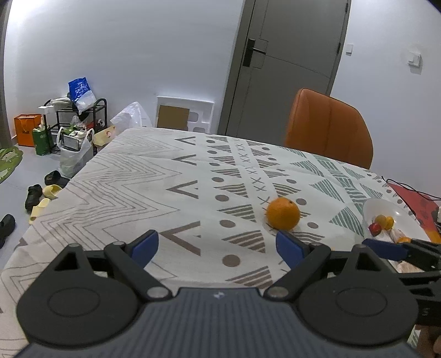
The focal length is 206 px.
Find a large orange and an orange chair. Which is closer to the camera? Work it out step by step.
Large orange: pixel (283, 213), depth ≈ 23.7 cm
Orange chair: pixel (329, 127), depth ≈ 73.6 cm
Compare the depths: 23.7 < 73.6
Answer: large orange
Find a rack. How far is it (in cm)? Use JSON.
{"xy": [77, 121], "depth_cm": 136.8}
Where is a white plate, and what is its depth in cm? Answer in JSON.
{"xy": [385, 208], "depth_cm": 28.6}
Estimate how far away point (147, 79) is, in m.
1.41
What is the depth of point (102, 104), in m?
1.46
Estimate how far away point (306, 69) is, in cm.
138.0
